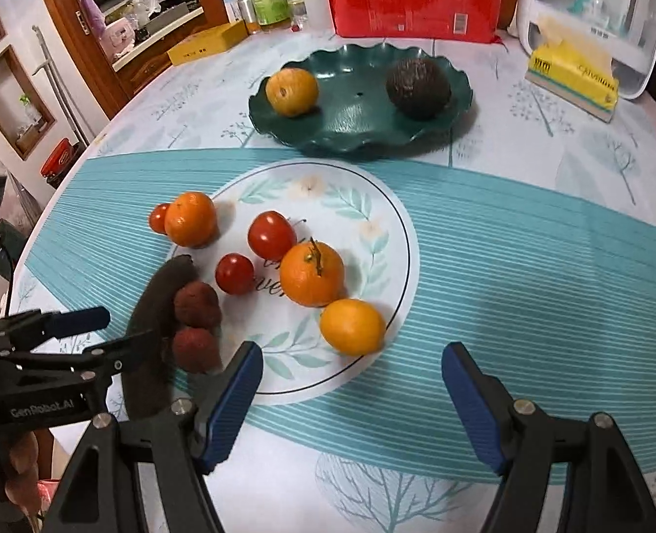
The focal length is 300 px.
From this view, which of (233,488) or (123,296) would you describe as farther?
(123,296)

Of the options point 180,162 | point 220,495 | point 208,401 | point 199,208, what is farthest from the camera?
point 180,162

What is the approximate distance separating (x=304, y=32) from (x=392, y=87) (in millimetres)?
411

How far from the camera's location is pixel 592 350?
0.449ft

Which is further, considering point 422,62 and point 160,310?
point 422,62

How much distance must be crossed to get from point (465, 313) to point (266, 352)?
128mm

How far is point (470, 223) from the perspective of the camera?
7.91 inches

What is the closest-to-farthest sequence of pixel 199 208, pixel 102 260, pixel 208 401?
pixel 208 401 → pixel 199 208 → pixel 102 260

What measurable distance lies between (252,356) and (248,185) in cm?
19.1

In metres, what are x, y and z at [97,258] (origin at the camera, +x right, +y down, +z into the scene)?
(-0.259, -0.008, 0.263)

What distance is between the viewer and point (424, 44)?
0.369 metres

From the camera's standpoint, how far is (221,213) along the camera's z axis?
249mm

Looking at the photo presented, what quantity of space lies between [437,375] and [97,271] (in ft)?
1.086

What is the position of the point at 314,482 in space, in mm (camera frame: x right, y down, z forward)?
(-10, 124, 140)

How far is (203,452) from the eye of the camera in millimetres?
63

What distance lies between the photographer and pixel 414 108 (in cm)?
23.7

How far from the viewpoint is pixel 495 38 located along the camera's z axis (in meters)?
0.362

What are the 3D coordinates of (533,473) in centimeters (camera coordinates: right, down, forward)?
(4.6, 4.8, 4.4)

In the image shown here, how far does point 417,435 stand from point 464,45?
537mm

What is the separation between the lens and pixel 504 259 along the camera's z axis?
182 mm

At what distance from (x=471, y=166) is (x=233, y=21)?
714 millimetres

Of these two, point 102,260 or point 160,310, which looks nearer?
point 160,310

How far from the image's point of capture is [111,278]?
0.798 feet
